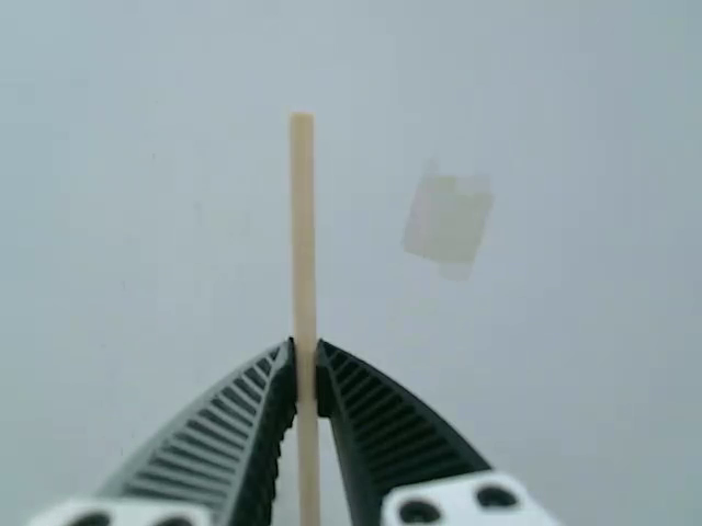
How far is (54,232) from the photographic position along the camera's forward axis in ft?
0.941

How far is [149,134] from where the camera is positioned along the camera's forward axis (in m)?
0.290

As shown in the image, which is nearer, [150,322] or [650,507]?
[150,322]

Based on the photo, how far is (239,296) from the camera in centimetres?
31.6

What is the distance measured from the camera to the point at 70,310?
11.57 inches

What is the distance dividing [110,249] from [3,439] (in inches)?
5.24

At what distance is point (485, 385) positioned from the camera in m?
0.374

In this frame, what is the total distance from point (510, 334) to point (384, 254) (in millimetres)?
118

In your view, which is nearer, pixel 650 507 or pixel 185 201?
pixel 185 201

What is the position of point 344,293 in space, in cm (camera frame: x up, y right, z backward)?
(-1.7, -0.4, -33.2)

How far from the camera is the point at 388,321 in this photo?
344 millimetres

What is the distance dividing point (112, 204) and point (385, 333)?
19.2 cm

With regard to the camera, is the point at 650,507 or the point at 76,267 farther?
the point at 650,507

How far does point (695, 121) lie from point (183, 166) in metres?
0.354

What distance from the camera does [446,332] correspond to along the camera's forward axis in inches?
14.08

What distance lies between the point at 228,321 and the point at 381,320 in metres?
0.103

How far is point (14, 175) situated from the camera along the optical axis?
0.903ft

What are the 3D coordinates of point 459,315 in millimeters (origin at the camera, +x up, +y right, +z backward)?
(-35, 79, -357)

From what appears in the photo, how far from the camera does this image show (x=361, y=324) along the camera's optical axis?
339 mm

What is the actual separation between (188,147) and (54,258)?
0.101 meters

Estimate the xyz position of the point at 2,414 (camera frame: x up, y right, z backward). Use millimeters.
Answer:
(-88, -207, -295)
